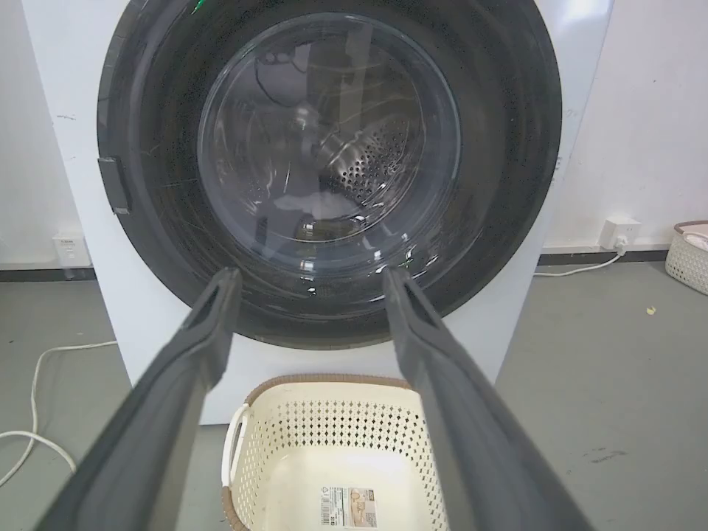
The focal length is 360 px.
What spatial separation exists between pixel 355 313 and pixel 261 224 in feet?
0.57

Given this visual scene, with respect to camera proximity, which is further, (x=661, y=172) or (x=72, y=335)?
(x=661, y=172)

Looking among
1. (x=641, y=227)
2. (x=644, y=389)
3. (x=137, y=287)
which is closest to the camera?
(x=137, y=287)

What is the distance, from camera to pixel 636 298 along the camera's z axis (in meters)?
1.10

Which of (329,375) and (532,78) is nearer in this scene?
(532,78)

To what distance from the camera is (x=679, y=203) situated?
47.94 inches

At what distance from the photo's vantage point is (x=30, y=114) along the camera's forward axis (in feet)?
2.62

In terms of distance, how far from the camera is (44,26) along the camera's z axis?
1.005ft

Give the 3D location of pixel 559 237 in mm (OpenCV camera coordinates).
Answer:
(649, -88, 1202)

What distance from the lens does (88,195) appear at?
0.39 meters

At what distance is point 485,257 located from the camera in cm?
46.8

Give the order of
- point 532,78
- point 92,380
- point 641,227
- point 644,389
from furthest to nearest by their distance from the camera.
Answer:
1. point 641,227
2. point 644,389
3. point 92,380
4. point 532,78

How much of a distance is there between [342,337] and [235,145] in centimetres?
28.6

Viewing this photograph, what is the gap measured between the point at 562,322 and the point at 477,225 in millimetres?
692

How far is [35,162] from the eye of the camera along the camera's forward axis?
854 millimetres

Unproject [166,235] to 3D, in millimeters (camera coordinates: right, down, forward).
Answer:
(-220, -35, 403)

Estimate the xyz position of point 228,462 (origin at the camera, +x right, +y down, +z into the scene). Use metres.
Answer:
(-0.146, 0.231, 0.410)

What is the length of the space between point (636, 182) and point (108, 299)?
1.41 meters

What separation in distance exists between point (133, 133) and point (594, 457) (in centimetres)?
85.6

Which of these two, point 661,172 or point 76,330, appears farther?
point 661,172

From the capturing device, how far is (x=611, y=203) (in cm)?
117.5

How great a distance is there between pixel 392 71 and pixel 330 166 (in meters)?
0.13

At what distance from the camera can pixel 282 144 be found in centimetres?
43.4
